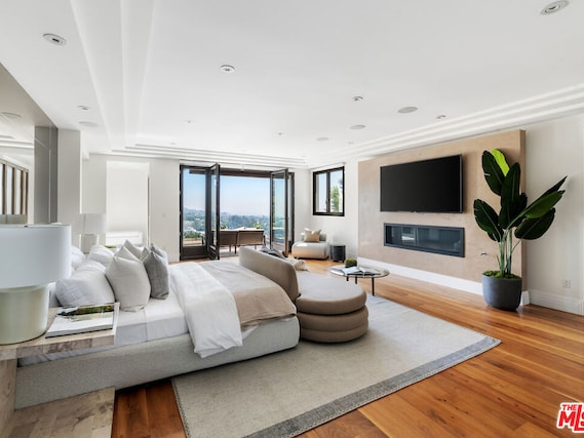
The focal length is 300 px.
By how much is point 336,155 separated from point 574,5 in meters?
5.46

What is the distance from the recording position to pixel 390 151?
6425mm

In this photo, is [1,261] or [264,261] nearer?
[1,261]

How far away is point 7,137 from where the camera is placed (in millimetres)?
1946

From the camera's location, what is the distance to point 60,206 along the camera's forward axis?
4.19 m

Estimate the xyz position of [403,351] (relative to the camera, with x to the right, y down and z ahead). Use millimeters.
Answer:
(1041, 1240, 2835)

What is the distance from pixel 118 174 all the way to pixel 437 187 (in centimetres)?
782

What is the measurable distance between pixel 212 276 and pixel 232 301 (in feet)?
2.55

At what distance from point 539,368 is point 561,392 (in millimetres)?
334

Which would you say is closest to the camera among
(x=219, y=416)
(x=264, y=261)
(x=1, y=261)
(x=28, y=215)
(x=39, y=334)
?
(x=1, y=261)

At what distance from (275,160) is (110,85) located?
17.5ft

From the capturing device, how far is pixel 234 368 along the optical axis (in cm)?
247

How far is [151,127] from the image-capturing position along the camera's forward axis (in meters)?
4.94

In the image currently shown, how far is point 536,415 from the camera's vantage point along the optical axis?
6.61 feet

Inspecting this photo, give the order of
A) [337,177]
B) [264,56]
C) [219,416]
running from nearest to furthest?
1. [219,416]
2. [264,56]
3. [337,177]

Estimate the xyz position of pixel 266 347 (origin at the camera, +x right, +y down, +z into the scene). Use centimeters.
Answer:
(-23, 113, 261)

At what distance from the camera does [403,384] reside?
2.31 metres

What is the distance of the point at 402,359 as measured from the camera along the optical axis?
2.69 m

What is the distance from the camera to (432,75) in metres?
3.19

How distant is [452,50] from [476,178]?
107 inches

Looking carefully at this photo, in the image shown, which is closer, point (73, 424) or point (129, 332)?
point (73, 424)

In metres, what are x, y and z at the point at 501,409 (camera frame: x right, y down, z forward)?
(1.40, 1.28, 2.06)

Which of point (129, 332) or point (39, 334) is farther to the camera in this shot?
point (129, 332)
